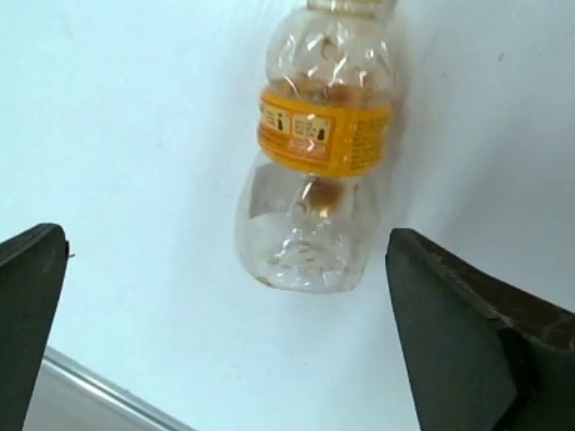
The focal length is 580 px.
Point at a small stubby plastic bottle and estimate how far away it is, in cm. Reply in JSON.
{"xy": [308, 214], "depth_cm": 26.0}
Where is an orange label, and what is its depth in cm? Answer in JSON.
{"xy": [329, 141], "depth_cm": 22.9}
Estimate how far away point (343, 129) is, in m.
0.23
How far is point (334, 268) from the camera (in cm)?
25.8
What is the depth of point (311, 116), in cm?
22.9
